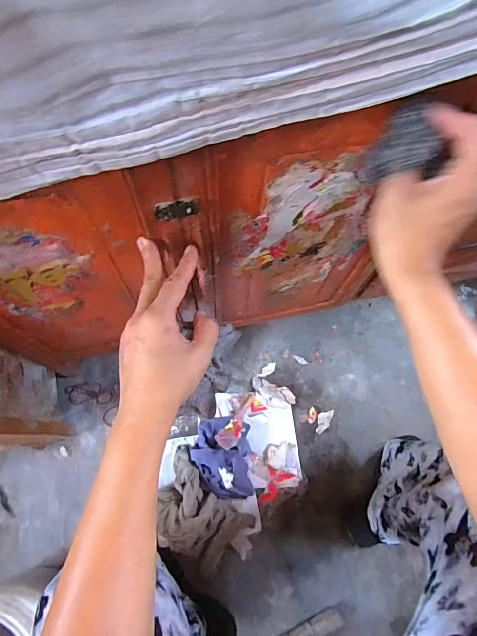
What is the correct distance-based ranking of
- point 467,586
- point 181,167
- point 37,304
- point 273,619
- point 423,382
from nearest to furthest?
point 181,167
point 423,382
point 467,586
point 37,304
point 273,619

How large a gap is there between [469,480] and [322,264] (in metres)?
0.324

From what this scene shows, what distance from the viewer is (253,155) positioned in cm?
32.1

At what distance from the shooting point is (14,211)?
32.1 cm

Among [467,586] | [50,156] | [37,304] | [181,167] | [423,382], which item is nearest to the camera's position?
[50,156]

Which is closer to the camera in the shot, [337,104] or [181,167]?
[337,104]

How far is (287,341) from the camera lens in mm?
935

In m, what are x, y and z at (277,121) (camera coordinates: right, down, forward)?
(0.027, -0.135, 0.264)

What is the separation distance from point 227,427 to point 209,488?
124mm

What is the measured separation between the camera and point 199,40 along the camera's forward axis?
204 millimetres

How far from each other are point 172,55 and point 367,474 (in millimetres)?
831

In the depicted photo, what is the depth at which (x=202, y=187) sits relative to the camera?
0.338m

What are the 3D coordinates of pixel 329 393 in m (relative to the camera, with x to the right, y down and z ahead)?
(0.210, 0.175, 0.887)

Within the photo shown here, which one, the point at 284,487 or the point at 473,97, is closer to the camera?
the point at 473,97

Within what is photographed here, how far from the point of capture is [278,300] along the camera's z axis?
65.5 cm

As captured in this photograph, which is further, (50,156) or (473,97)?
(473,97)

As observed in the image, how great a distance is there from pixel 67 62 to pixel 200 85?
0.074 m

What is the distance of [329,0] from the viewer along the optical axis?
187 mm

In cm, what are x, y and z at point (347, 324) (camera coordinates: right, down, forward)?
(26.8, 1.5, 94.3)

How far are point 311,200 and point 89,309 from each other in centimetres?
33.2

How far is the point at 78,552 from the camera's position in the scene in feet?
0.982

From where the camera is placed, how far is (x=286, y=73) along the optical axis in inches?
9.03

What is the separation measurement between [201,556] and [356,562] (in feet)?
1.022
